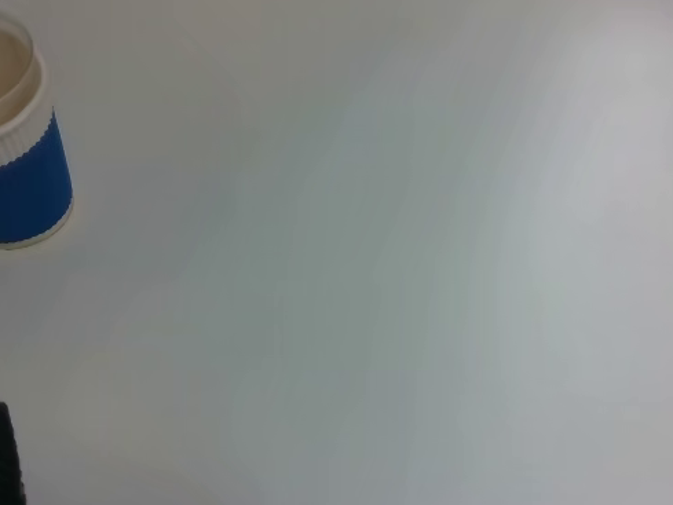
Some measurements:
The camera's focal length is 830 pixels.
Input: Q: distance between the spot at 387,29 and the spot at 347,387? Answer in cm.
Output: 26.3 cm
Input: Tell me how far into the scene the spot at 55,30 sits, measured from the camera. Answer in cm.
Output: 52.6 cm
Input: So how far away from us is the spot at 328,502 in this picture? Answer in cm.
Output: 33.7 cm
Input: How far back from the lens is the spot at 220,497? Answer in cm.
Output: 33.8 cm
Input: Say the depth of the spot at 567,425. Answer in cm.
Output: 36.0 cm
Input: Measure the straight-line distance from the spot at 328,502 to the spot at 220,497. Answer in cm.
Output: 4.4 cm
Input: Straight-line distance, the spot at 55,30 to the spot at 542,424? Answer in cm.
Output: 37.8 cm
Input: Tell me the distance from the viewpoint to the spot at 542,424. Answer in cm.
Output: 36.0 cm
